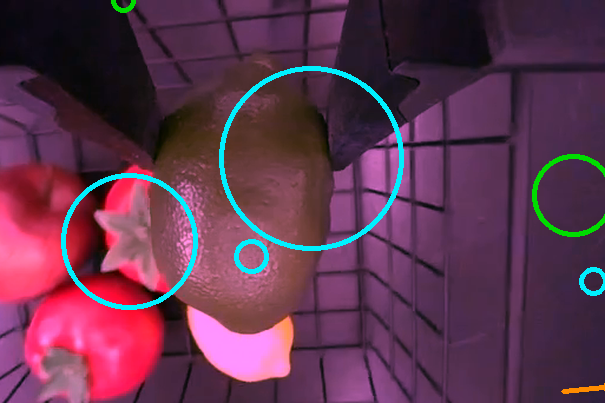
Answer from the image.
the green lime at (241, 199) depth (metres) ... 0.093
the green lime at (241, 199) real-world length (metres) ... 0.076
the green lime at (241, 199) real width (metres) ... 0.046
